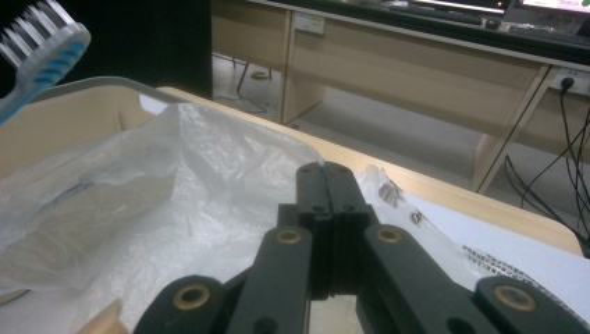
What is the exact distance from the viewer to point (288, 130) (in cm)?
58.5

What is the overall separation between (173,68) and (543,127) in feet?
5.498

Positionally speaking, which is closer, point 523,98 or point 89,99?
point 89,99

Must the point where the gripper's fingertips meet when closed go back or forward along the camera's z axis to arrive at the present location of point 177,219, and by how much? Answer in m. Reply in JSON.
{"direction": "forward", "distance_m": 0.198}

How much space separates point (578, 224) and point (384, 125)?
1180 mm

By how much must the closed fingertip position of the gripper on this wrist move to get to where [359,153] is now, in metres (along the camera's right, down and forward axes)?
(0.105, -0.030, 0.416)

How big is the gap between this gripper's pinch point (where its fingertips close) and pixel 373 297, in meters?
0.050

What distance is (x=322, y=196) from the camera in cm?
9.1

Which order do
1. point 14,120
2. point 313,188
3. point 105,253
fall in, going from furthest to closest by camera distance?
point 14,120
point 105,253
point 313,188

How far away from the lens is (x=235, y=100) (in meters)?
2.206

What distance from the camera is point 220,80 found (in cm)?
250.2

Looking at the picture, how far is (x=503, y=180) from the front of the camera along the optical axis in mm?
1710

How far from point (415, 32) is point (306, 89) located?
36.61 inches

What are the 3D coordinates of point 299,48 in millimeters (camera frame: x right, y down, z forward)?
(29, -666, 1686)

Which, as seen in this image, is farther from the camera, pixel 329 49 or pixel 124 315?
pixel 329 49

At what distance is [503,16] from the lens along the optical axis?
4.764 feet

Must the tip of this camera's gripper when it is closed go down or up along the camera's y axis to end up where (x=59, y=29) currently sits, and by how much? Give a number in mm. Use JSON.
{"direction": "up", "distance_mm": 53}

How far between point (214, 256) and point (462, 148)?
2149 mm

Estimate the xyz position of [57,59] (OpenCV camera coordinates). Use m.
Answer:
(-0.081, -0.037, 0.103)

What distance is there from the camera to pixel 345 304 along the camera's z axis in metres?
0.269

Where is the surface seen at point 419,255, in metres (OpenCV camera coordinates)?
(0.026, 0.018, 0.063)

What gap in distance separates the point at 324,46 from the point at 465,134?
4.337 feet

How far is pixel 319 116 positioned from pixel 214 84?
2.939ft

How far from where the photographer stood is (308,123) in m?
2.083

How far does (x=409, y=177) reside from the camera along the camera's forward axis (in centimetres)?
49.4

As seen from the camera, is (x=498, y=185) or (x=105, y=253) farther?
(x=498, y=185)

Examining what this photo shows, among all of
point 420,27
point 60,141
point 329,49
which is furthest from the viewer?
point 329,49
